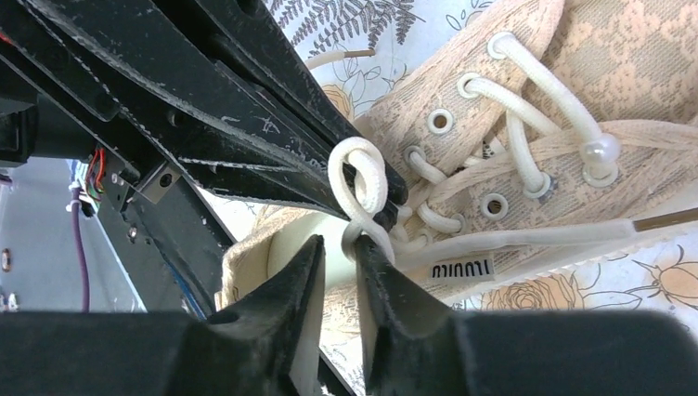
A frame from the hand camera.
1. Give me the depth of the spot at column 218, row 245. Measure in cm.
30.4 cm or so.
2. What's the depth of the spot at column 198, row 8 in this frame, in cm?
Close to 10.6 cm.
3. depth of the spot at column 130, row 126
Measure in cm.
I'd estimate 14.8 cm.
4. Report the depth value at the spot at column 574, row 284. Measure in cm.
It's about 16.5 cm away.
